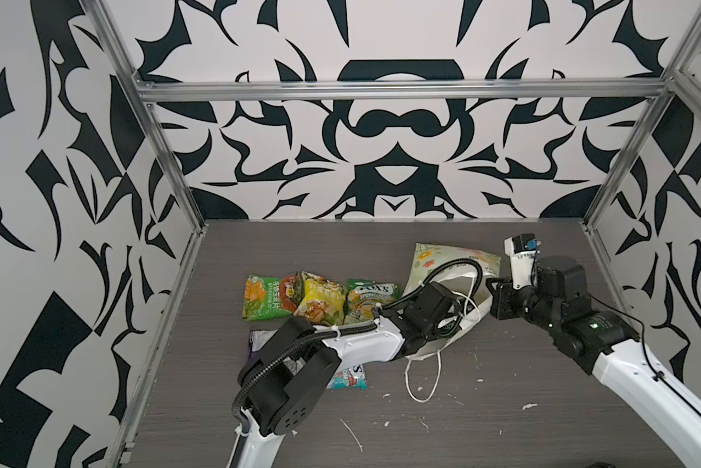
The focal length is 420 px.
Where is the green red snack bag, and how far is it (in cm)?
(265, 297), 102.1 cm
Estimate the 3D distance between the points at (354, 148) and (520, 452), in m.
0.809
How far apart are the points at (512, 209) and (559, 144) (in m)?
0.233
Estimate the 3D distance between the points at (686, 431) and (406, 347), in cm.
38.1
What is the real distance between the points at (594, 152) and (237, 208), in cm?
101.7
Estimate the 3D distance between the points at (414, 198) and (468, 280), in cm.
49.9
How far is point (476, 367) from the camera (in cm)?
94.5
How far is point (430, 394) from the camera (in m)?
0.834
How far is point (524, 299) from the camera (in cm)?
68.3
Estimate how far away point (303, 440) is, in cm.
85.0
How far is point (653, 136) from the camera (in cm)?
102.1
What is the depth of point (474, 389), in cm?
91.3
